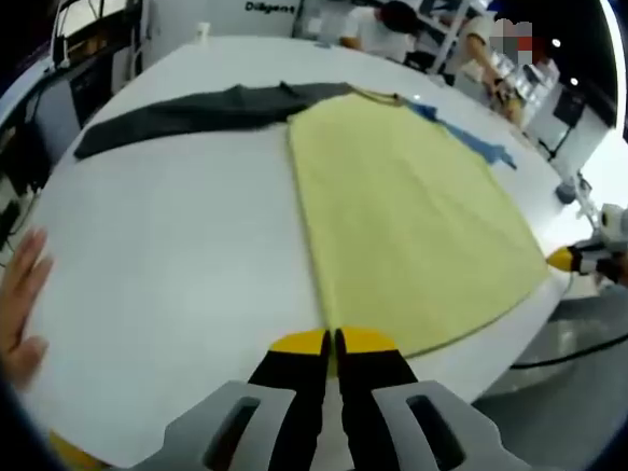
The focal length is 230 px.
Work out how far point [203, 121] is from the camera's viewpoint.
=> approx. 21.9 centimetres
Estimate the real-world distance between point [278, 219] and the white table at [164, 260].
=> approx. 8.8 centimetres
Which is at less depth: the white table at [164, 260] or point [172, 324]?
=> point [172, 324]
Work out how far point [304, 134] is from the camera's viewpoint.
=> approx. 23.2 centimetres
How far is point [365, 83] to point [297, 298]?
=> approx. 50.8 centimetres
